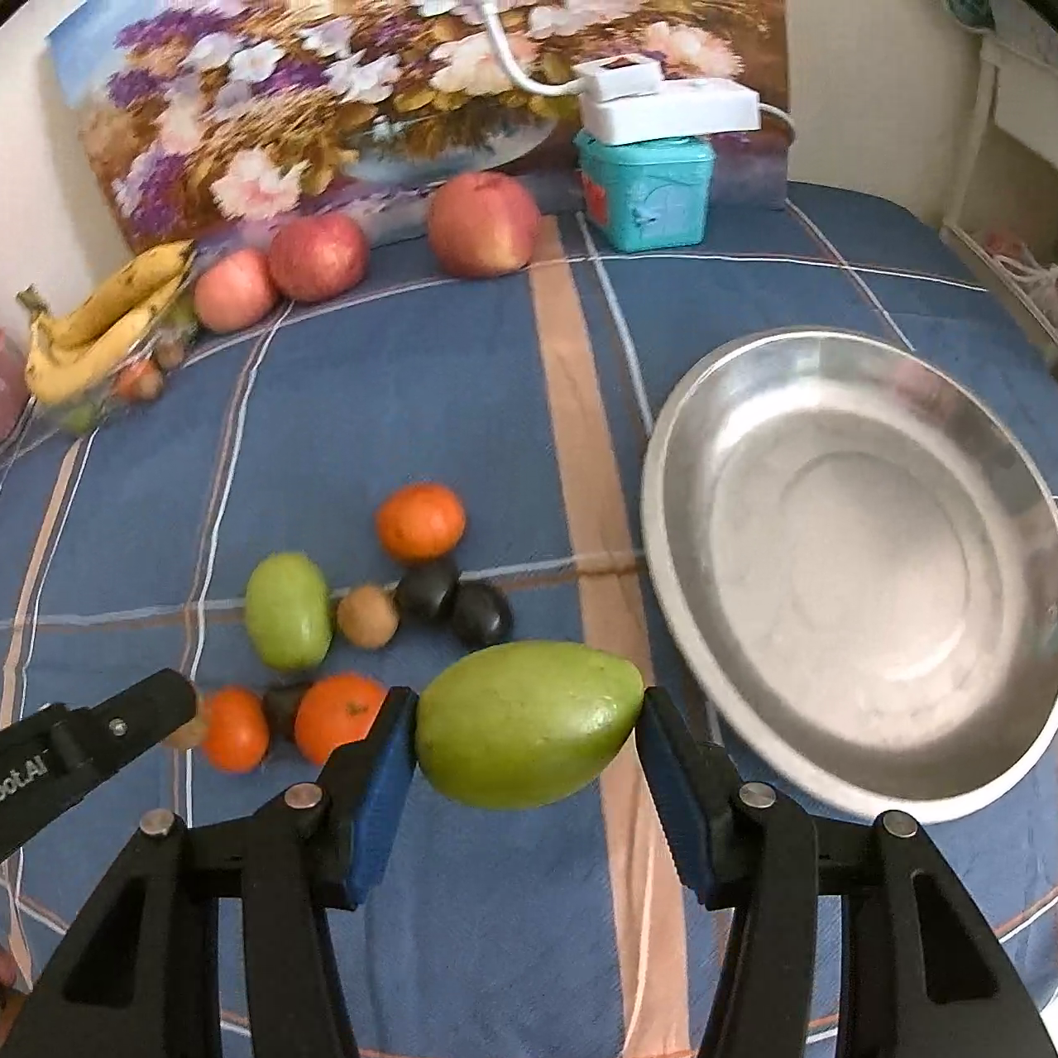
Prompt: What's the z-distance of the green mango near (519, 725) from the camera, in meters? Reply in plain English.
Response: From the lens, the green mango near (519, 725) is about 0.097 m away.

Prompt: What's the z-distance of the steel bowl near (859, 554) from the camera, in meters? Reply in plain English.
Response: From the lens, the steel bowl near (859, 554) is about 0.193 m away.

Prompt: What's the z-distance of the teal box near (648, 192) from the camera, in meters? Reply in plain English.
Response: From the lens, the teal box near (648, 192) is about 0.255 m away.

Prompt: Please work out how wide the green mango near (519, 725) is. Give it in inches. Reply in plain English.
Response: The green mango near (519, 725) is roughly 1.8 in across.

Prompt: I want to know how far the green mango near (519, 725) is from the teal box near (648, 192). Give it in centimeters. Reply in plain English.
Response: The teal box near (648, 192) lies at a distance from the green mango near (519, 725) of about 32.7 cm.

